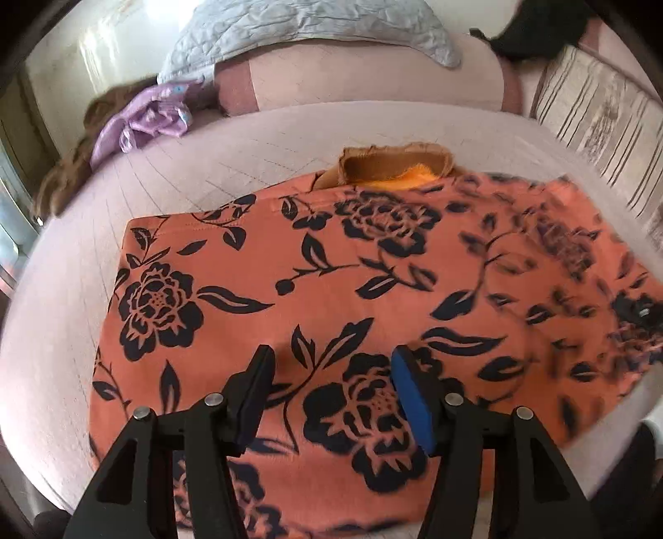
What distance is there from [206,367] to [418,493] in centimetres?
11.9

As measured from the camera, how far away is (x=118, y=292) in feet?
0.48

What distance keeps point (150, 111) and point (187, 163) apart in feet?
0.74

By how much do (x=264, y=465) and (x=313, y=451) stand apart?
0.078ft

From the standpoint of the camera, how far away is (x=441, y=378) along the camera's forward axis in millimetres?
107

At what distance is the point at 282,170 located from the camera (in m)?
0.26

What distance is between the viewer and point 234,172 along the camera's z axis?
0.27m

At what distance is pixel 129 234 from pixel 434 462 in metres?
0.27

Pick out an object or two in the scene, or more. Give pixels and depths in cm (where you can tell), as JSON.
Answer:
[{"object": "long pink bolster", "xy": [373, 83], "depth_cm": 42.5}, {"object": "crumpled purple cloth", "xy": [145, 124], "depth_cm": 33.2}, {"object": "black cloth", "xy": [534, 32]}]

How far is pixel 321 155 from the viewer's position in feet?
0.92

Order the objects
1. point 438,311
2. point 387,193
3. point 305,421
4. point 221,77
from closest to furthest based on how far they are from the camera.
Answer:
1. point 305,421
2. point 438,311
3. point 387,193
4. point 221,77

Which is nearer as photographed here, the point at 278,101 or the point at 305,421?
the point at 305,421

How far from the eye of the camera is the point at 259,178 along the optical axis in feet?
0.85

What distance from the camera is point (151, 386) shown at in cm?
10.8

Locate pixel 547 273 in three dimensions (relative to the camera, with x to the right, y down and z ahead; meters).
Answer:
(0.159, -0.007, 0.137)

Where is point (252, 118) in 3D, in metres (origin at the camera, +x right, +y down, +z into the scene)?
(-0.150, -0.318, 0.402)

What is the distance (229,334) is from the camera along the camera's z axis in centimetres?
12.9
